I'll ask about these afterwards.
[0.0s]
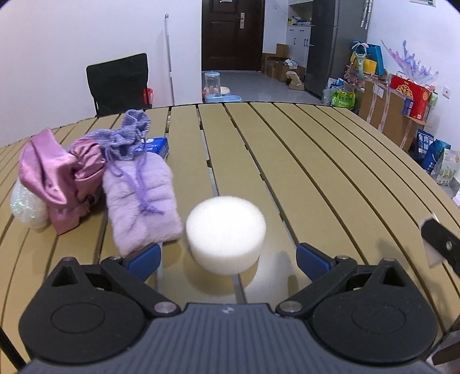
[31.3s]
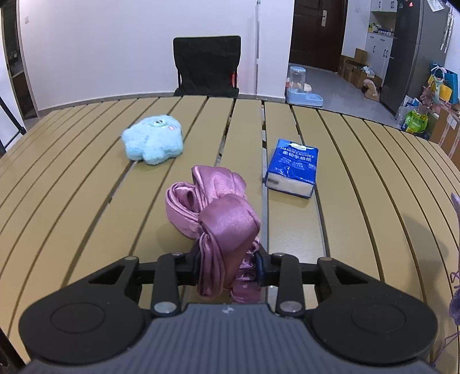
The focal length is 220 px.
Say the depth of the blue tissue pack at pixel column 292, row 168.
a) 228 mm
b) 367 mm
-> a
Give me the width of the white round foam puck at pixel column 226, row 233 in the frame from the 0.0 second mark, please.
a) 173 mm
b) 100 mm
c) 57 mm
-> c
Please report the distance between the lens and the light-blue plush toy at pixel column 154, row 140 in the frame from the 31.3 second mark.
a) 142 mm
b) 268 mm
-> b
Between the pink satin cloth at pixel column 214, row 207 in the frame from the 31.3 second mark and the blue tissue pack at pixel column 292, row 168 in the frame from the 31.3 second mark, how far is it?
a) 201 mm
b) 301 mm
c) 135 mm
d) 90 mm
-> c
